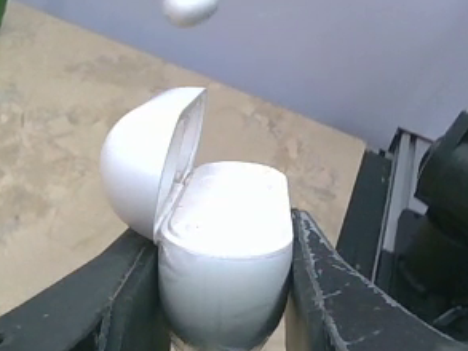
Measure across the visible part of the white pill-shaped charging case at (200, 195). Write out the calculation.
True size ≈ 4.8 cm
Opposite edges: (153, 100), (269, 334)
Size in the image = √((269 - 153)² + (334 - 100)²) = 261 px
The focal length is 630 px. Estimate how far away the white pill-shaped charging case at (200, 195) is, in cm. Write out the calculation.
Depth = focal length × true size / size in the image = 630 × 4.8 / 261 = 11.6 cm
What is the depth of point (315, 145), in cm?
69.2
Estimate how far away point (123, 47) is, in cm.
77.6
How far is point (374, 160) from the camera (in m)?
0.715
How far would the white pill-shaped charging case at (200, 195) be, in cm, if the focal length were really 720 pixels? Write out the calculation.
Depth = focal length × true size / size in the image = 720 × 4.8 / 261 = 13.2 cm
